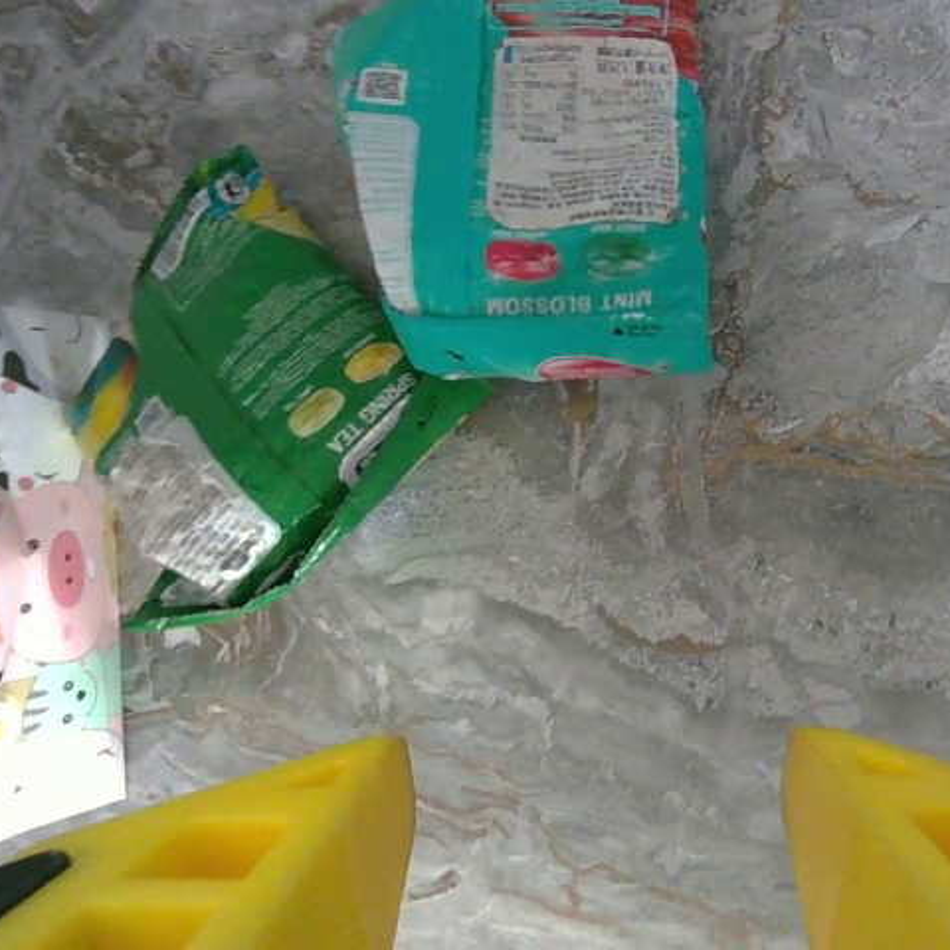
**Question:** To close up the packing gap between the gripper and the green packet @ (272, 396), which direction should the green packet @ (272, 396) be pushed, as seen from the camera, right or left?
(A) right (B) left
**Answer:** A

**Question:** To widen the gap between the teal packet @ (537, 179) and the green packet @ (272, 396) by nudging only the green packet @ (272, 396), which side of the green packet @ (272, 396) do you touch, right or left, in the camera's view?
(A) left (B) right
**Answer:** B

